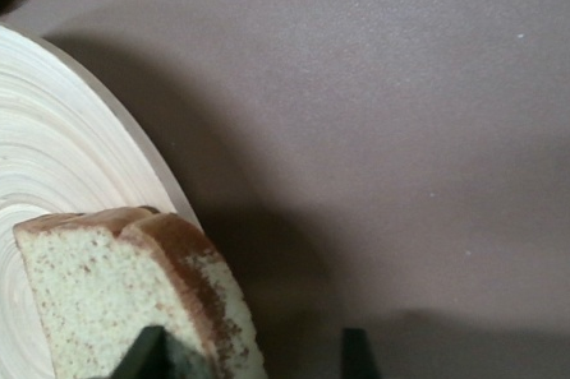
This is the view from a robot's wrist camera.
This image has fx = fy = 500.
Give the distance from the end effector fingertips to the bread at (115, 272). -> 54 millimeters away.
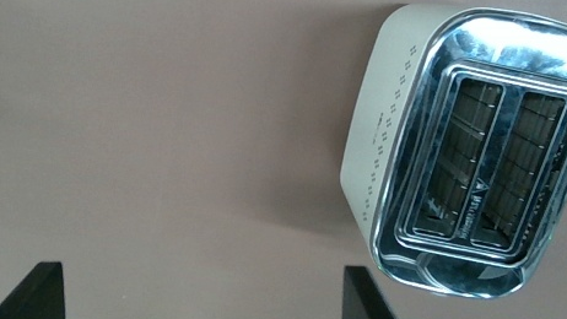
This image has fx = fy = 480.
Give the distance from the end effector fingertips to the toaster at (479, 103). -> 321 millimeters away.
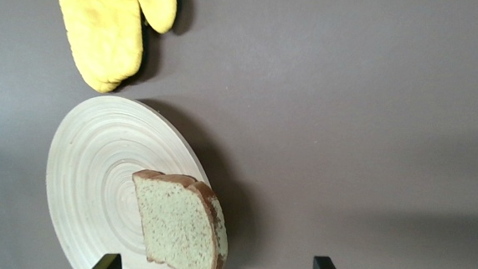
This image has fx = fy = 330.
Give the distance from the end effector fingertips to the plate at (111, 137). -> 305 millimeters away.
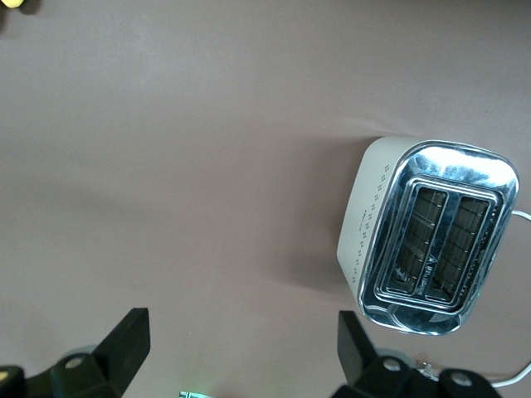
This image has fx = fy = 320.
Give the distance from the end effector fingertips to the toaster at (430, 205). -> 323 millimeters away.
